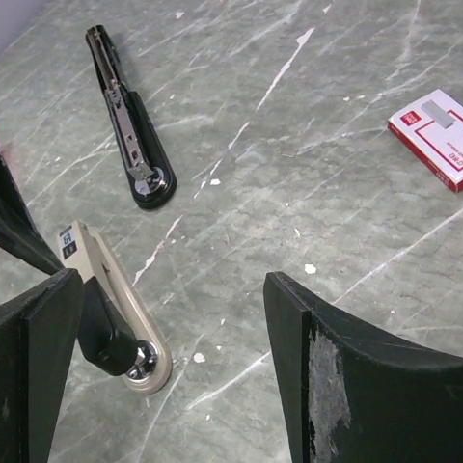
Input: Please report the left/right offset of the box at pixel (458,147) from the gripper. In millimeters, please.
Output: My estimate is 173 mm right.
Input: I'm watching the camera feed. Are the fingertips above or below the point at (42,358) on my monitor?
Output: In the image, the fingertips are above the point at (42,358).
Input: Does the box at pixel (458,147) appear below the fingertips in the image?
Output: No.
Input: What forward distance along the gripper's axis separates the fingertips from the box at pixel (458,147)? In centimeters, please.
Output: Approx. 12.5 cm.
